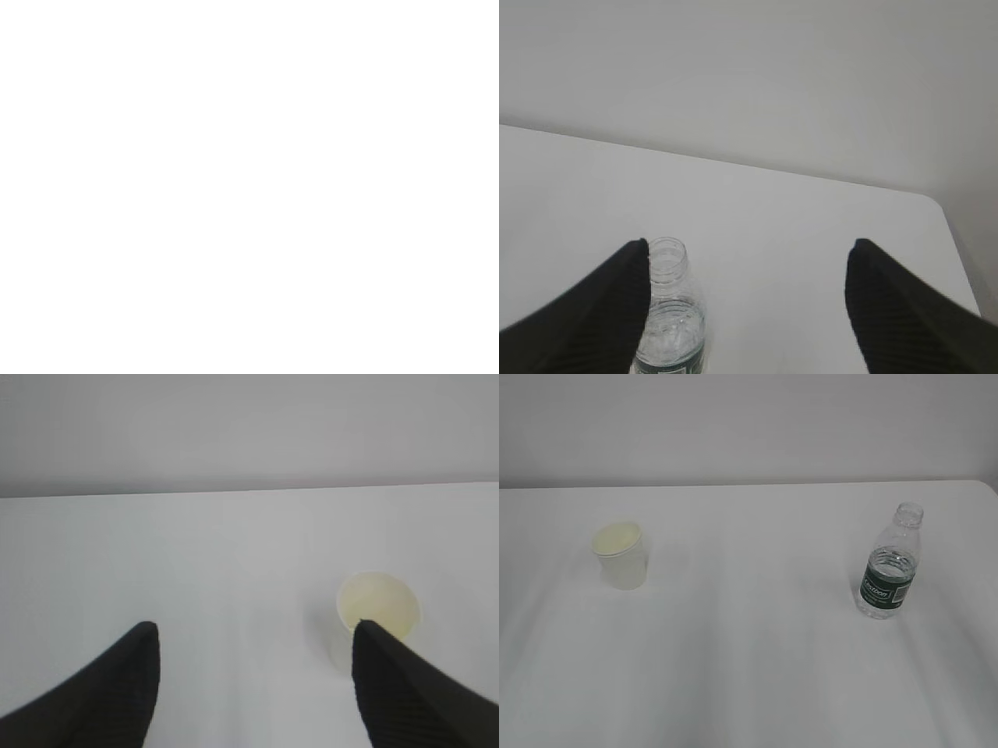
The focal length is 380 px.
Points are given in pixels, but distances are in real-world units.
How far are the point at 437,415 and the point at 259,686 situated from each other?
402 mm

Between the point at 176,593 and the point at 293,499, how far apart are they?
223 millimetres

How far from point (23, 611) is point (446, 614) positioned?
0.453m

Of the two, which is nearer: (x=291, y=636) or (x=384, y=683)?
(x=384, y=683)

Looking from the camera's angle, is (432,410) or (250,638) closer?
(250,638)

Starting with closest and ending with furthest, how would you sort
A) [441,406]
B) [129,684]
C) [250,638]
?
[129,684] → [250,638] → [441,406]

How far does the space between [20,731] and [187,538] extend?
17.00 inches

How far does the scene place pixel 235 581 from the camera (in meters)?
0.445

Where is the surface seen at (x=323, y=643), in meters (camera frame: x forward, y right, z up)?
(0.391, 0.075, -0.097)

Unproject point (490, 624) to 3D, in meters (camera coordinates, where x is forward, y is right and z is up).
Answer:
(0.408, 0.254, -0.080)

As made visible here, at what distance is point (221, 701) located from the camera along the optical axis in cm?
34.9

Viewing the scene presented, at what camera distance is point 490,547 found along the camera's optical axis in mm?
487

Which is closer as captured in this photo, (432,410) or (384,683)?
(384,683)

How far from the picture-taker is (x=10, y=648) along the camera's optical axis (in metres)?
0.384

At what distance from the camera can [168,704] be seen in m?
0.347

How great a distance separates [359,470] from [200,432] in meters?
0.235

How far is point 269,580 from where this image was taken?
447 millimetres

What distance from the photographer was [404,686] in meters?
0.083

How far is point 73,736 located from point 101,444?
0.505m

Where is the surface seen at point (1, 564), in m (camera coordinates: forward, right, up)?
(0.459, -0.294, -0.019)

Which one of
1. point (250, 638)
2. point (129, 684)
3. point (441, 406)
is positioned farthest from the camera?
point (441, 406)

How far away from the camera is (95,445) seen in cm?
51.2

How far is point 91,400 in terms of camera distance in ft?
1.520
